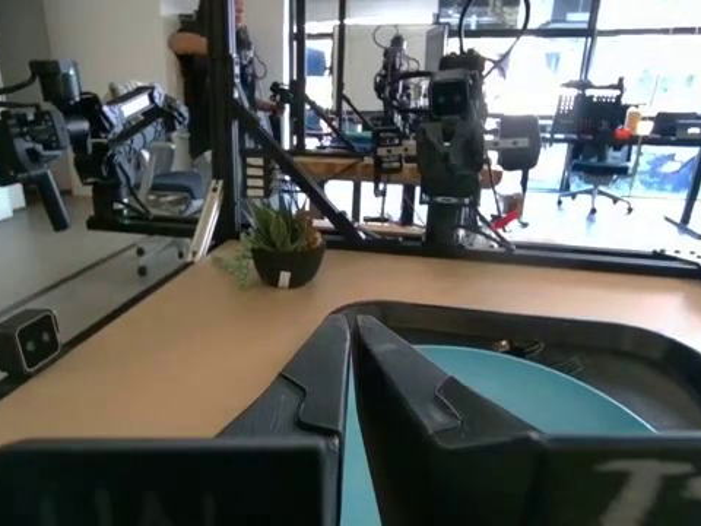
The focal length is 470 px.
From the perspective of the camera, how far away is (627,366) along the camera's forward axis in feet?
1.692

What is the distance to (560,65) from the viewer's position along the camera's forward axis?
11.165ft

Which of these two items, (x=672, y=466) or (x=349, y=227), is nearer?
(x=672, y=466)

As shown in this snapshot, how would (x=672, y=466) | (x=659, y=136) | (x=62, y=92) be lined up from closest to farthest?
(x=672, y=466) → (x=62, y=92) → (x=659, y=136)

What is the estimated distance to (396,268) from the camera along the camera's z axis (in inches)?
31.16

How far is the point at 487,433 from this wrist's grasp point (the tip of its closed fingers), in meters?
0.054

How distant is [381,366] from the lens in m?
0.078

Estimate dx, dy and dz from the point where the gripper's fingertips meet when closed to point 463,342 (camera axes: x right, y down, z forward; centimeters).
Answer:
(12.7, 7.3, 44.3)

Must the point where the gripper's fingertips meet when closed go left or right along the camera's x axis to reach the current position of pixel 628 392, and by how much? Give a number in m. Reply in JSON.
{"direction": "right", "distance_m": 0.266}

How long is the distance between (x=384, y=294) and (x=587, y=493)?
2.164 ft

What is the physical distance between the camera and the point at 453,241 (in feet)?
2.776

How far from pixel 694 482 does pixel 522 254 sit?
0.856 meters

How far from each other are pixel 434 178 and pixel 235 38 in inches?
15.22

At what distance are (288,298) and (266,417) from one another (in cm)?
60.9

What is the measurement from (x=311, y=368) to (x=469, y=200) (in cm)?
72.6

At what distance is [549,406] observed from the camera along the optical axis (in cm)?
38.5

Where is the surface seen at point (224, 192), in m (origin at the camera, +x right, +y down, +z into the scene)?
(-0.220, -0.123, 0.800)

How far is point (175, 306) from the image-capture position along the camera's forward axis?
634 mm

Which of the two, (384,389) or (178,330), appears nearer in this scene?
(384,389)

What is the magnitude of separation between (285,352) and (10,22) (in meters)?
3.976

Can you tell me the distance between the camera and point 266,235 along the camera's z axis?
0.664 meters

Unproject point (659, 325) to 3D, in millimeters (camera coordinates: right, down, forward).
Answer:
(404, 82, 647)

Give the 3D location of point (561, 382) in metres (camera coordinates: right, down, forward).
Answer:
(0.171, 0.097, 0.397)

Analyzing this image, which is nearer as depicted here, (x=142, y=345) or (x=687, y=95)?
(x=142, y=345)

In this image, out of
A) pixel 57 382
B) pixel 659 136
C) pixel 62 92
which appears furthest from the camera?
pixel 659 136

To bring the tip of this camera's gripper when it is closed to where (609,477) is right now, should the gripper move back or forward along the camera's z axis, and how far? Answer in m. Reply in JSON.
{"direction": "back", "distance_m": 0.074}

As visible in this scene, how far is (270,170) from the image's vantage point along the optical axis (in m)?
0.838
